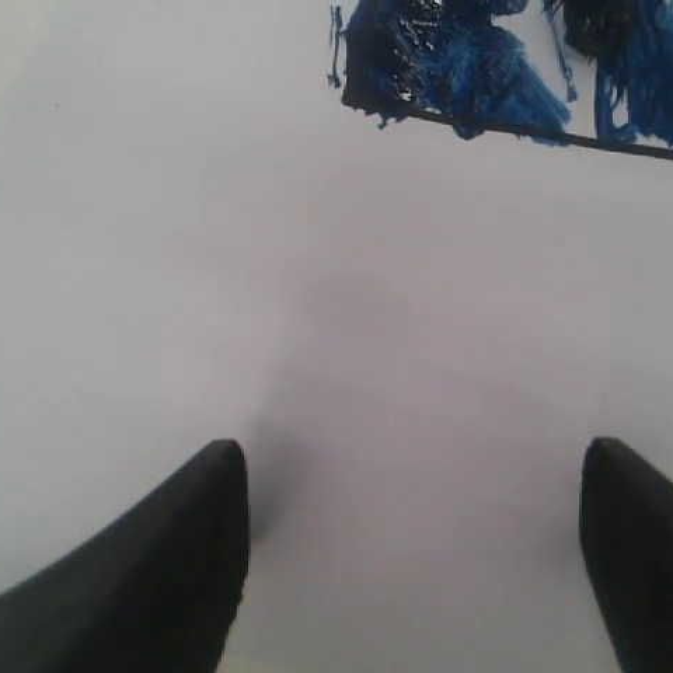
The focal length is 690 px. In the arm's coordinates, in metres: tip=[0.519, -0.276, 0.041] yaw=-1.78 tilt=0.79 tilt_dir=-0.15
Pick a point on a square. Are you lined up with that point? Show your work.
Square: pixel (520, 69)
Spot straight below the gripper: (416, 498)
Gap right in the image ≈ 0.025 m
Gap up in the image ≈ 0.098 m
Image right, in the arm's axes = (cos(yaw), sin(yaw)) = (cos(-1.78), sin(-1.78)) = (-0.208, -0.978)
Image up, in the arm's axes = (-sin(yaw), cos(yaw)) = (0.978, -0.208)
Move = gap right * image right + gap up * image up = 0.025 * (-0.208, -0.978) + 0.098 * (0.978, -0.208) = (0.091, -0.045) m
Goal = tip + move = (0.519, -0.276) + (0.091, -0.045) = (0.610, -0.321) m
Distance to move = sqrt(0.091^2 + (-0.045)^2) = 0.102 m
Lined up (within 0.02 m)? 0.102 >= 0.02, so no
